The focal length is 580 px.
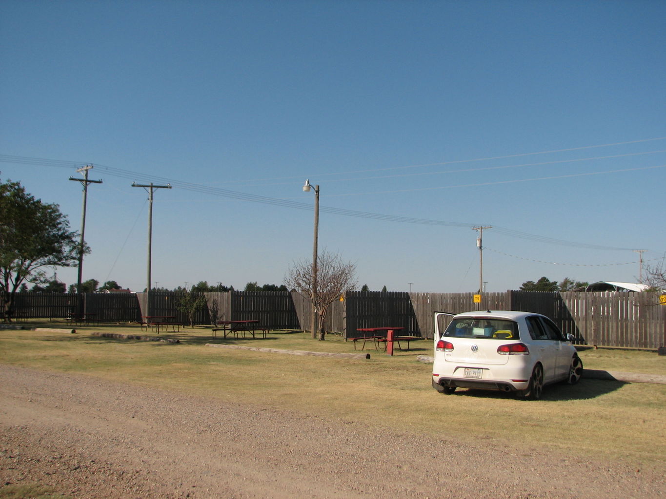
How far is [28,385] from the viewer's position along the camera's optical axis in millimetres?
10805

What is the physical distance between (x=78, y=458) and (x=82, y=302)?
37.3 metres

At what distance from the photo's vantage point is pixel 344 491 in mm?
5027

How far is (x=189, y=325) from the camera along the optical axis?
1401 inches

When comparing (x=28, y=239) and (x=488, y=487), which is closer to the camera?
(x=488, y=487)

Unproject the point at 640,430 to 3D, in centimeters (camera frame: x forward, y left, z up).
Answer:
(770, -408, -239)

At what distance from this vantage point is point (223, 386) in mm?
11414

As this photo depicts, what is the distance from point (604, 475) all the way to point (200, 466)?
391cm

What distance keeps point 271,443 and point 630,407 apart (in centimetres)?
613

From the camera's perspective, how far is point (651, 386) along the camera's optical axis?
37.6ft

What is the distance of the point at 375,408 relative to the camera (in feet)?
29.9

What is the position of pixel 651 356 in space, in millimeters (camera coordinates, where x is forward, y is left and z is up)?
(17719, -9694, -3278)

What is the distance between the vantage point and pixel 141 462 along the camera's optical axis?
5.85m

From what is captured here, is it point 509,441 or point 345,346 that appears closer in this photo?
point 509,441

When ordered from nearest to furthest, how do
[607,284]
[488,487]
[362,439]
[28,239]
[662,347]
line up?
[488,487]
[362,439]
[662,347]
[28,239]
[607,284]

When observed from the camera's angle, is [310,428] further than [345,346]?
No

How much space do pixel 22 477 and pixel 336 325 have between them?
23617 millimetres

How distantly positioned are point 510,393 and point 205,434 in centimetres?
593

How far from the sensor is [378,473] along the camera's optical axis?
556 cm

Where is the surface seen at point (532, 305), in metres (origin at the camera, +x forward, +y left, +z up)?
(22.31, -7.64, -2.14)

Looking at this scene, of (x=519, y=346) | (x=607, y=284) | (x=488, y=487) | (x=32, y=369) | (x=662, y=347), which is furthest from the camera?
(x=607, y=284)

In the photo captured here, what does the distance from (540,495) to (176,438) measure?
160 inches

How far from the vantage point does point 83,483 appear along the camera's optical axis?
5.20 metres
